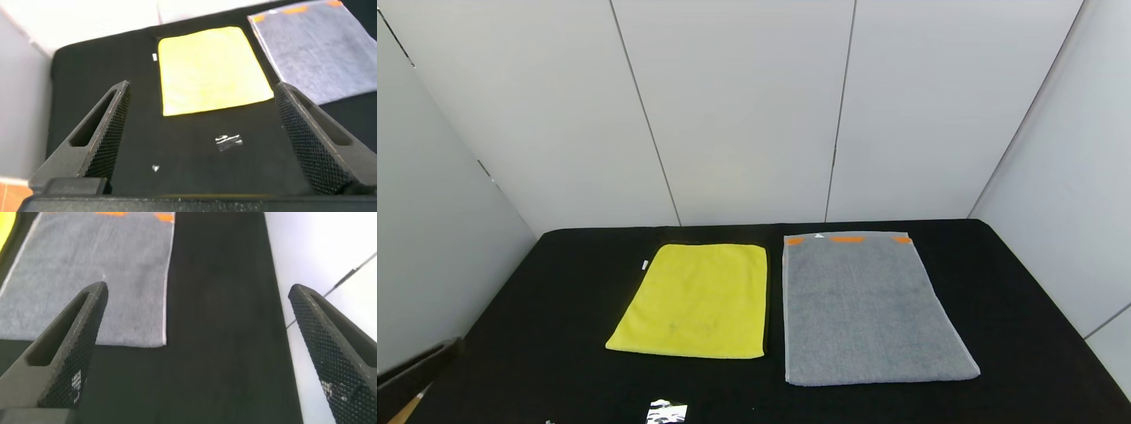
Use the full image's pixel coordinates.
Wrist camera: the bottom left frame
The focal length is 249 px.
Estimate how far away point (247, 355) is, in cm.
45.7
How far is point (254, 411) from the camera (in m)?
0.410
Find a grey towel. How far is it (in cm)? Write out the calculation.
Position in the image: (83, 272)
Edge pixels: (10, 267), (167, 279)
Apparent span = √((167 - 10)² + (279 - 267)²) = 157 px
Real span ≈ 32.5 cm
Depth = focal length × real span / apparent span = 249 × 32.5 / 157 = 51.5 cm
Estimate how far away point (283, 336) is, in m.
0.484
